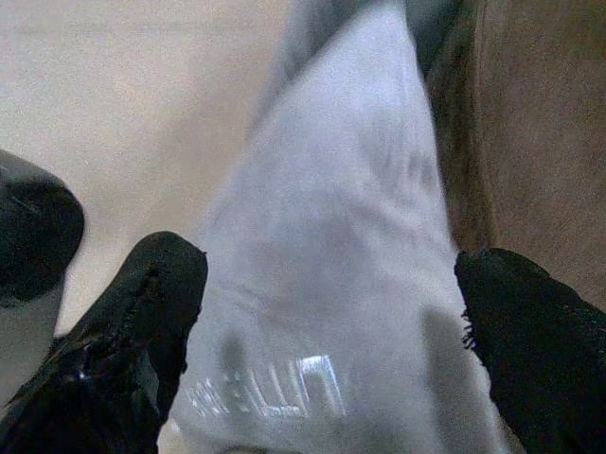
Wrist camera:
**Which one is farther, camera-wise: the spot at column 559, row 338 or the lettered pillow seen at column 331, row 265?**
That's the lettered pillow seen at column 331, row 265.

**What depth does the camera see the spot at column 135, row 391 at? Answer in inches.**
2.5 in or so.

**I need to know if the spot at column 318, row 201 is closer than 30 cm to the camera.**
Yes.

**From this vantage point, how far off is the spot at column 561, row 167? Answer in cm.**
15.4 cm.

